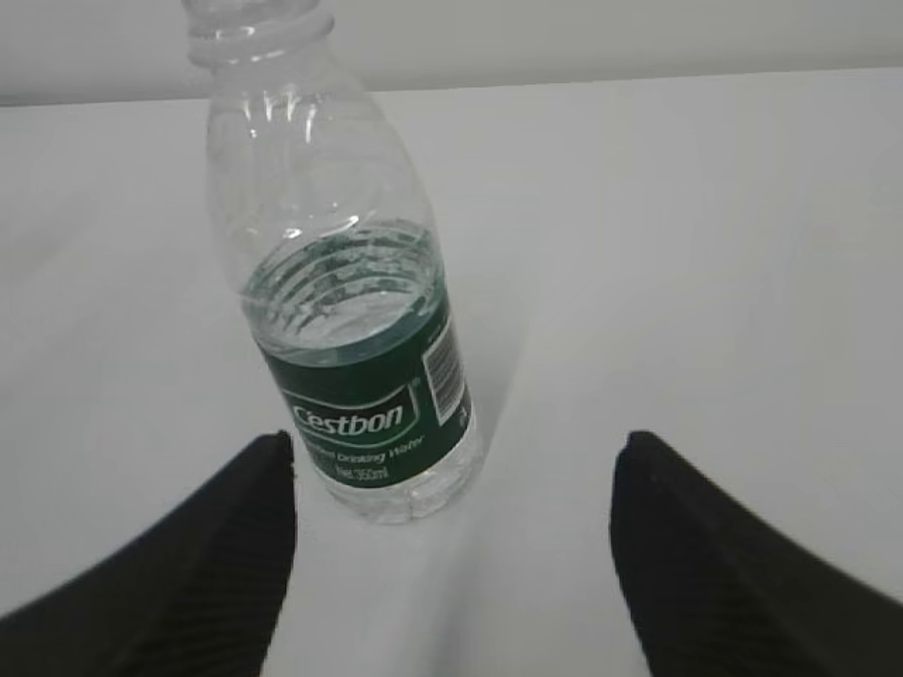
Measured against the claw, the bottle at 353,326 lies left.
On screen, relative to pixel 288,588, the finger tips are higher.
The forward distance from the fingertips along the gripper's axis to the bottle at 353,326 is 6.4 cm.
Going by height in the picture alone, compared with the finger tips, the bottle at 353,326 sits higher.
